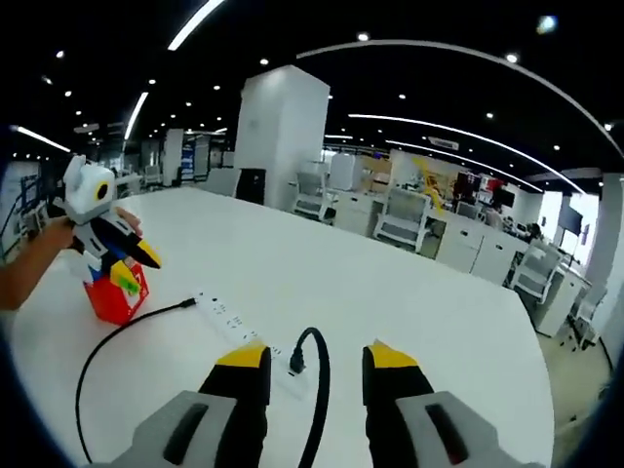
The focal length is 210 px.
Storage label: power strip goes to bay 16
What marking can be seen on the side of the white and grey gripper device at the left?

A yellow ring around a dark circle

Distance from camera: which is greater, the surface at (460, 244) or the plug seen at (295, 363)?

the surface at (460, 244)

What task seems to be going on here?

Someone seems to be using hand-held grippers to plug cables into, or unplug them from, a power strip.

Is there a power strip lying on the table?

Yes, there is.

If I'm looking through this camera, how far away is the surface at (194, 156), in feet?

14.9 ft

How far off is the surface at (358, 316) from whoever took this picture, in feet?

1.1 ft

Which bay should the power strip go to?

Bay 16

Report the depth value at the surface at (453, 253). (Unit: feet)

5.2 ft

